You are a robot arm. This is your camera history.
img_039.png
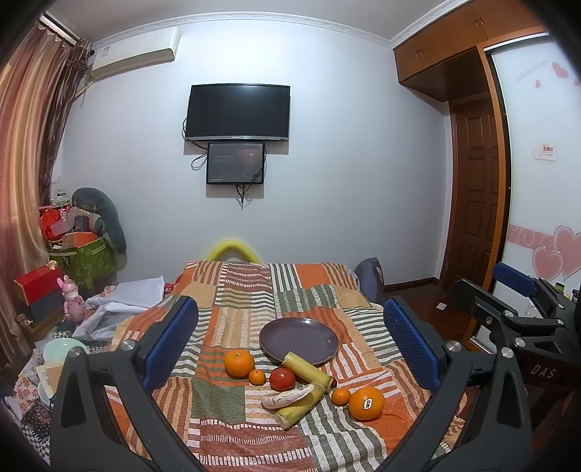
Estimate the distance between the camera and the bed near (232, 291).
approximately 0.73 m

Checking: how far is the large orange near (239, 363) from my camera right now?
approximately 0.38 m

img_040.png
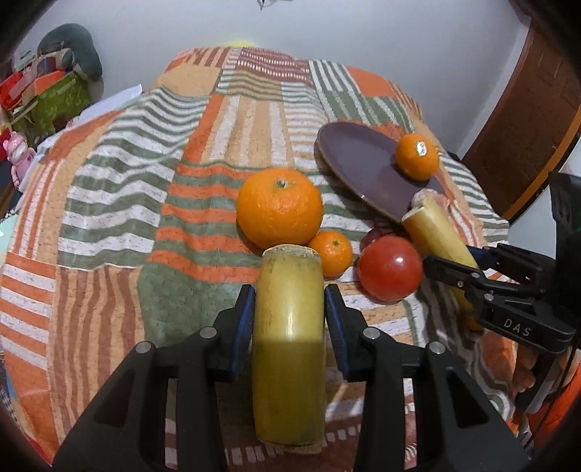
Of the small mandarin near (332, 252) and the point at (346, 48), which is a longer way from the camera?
the point at (346, 48)

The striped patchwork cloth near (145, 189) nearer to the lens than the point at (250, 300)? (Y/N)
N

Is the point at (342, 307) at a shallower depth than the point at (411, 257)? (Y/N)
Y

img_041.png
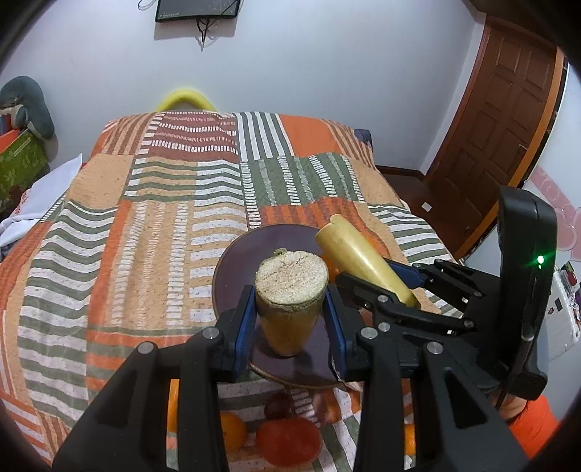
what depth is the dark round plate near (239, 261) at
approximately 0.23 m

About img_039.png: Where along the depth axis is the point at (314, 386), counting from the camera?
approximately 0.34 m

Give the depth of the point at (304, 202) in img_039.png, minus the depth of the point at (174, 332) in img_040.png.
1.55 m

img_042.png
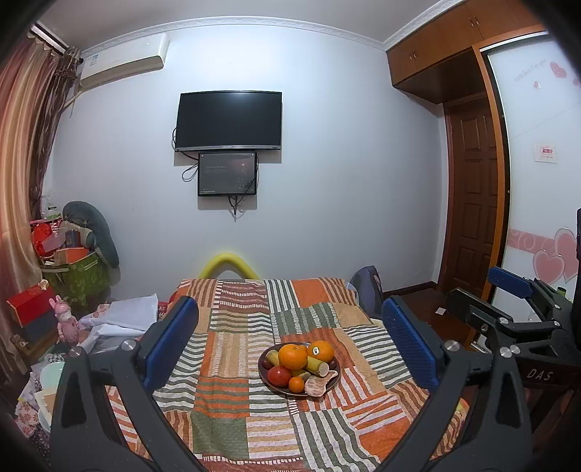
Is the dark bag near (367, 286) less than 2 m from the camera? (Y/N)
Y

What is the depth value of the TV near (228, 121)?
approximately 1.32 m

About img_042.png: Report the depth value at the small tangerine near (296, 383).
approximately 0.38 m

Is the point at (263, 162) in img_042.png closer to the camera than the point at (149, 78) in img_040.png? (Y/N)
N

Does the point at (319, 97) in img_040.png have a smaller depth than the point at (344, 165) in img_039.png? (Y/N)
Y

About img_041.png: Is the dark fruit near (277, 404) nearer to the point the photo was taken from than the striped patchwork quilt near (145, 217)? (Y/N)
Y

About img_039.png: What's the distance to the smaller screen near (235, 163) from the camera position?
approximately 1.42 m

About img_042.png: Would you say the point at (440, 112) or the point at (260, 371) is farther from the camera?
the point at (440, 112)

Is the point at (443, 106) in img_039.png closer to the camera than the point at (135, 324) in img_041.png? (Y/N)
N

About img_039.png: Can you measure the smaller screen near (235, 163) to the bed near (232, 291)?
approximately 0.97 m

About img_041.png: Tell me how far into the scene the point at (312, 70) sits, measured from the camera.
approximately 1.02 m

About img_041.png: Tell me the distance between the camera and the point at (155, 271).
approximately 0.21 m

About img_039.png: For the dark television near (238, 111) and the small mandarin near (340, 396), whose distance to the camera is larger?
the dark television

